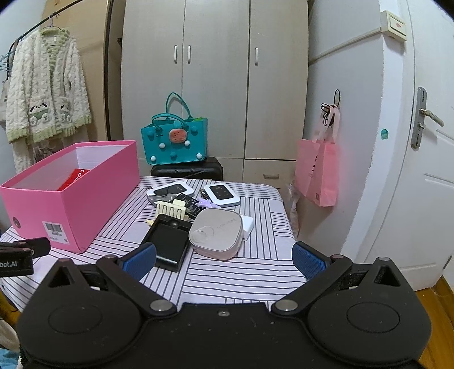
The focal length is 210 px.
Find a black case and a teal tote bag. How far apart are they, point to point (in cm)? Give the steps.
Black case: pixel (168, 239), depth: about 29.6 cm
Teal tote bag: pixel (174, 142), depth: about 94.3 cm
Difference across the image: about 35.0 cm
Depth difference = 94.3 - 29.6 = 64.7 cm
Distance = sqrt(difference across the image^2 + depth difference^2) = sqrt(35.0^2 + 64.7^2) = 73.6 cm
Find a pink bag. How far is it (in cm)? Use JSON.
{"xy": [319, 173], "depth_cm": 80.8}
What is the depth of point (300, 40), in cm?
90.7
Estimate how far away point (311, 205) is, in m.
1.07
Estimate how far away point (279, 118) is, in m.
1.13
